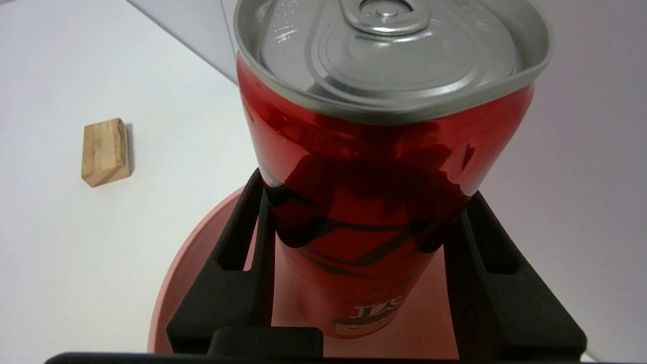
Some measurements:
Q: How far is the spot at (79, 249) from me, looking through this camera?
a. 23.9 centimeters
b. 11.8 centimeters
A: a
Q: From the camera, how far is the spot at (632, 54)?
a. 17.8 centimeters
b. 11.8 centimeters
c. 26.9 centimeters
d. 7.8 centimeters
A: b
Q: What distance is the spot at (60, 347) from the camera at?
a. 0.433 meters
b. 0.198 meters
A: b
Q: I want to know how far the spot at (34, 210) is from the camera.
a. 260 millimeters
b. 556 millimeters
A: a
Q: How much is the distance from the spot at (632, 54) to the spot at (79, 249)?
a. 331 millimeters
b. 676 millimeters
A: a
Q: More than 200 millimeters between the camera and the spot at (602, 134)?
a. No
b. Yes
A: a
